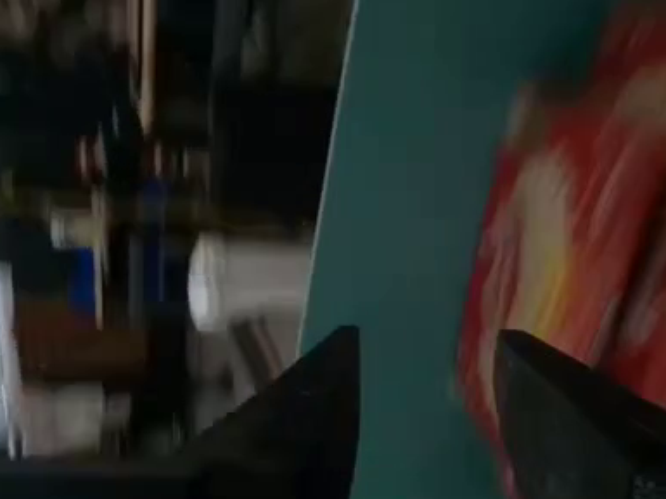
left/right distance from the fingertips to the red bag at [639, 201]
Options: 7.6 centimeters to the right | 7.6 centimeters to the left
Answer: 7.6 centimeters to the right
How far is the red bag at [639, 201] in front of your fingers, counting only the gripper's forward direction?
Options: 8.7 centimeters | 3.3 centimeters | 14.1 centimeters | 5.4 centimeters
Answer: 8.7 centimeters
